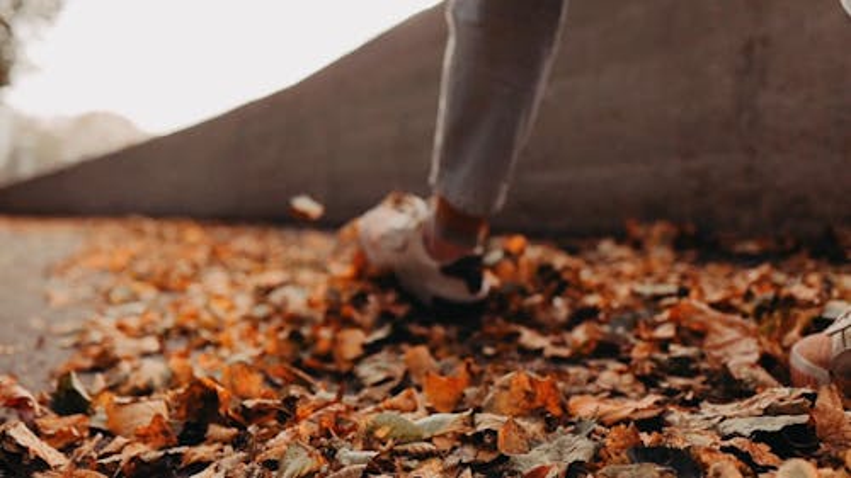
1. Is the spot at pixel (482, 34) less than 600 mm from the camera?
no
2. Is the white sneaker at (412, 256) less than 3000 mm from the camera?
yes
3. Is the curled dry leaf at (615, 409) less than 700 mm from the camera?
no
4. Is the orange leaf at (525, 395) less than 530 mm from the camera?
no
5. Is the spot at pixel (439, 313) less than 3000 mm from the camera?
yes
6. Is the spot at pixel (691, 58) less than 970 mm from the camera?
no
